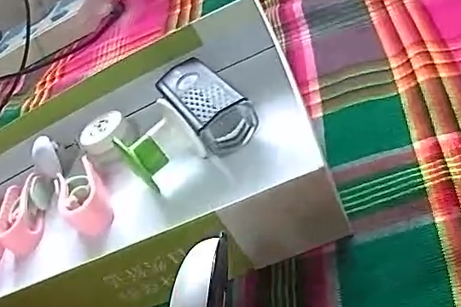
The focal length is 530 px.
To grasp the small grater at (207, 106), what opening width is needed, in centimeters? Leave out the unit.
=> 2.6
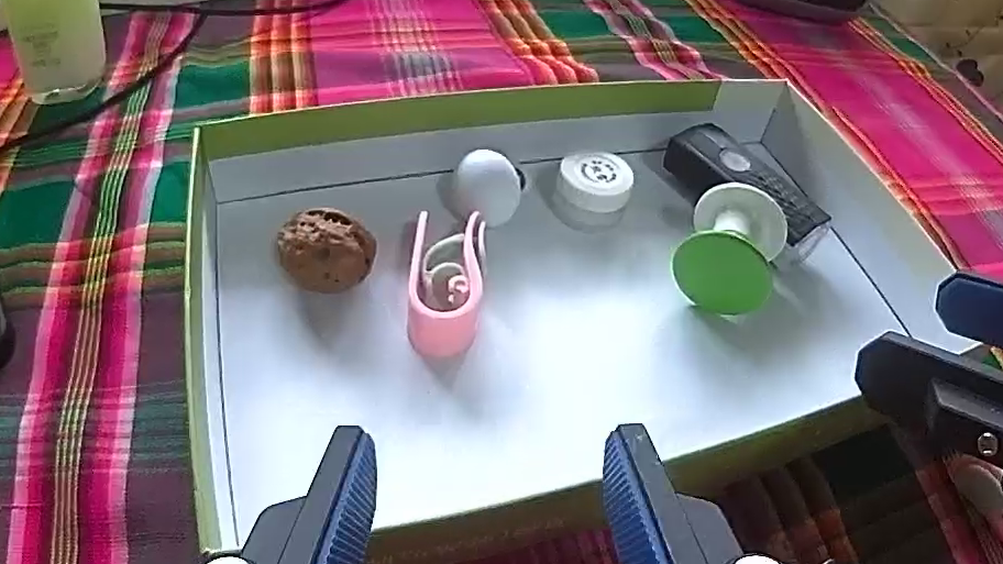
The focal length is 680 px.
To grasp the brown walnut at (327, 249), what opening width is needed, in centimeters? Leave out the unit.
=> 3.0
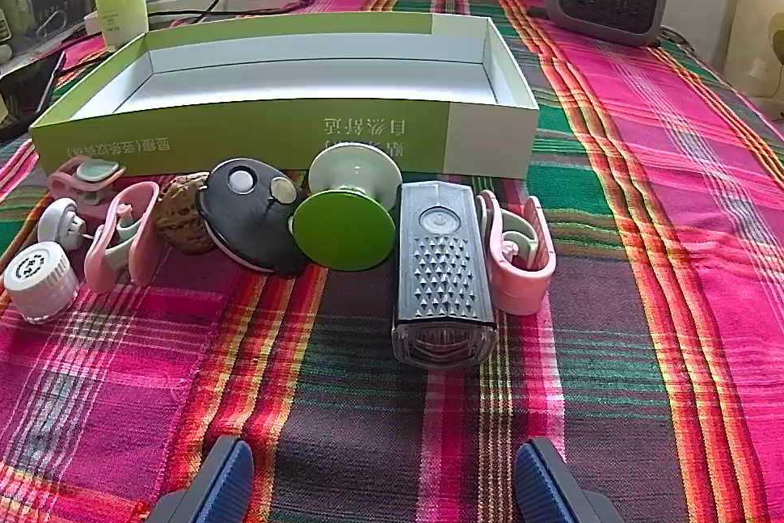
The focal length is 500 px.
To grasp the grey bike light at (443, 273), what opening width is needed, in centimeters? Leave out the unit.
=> 2.5
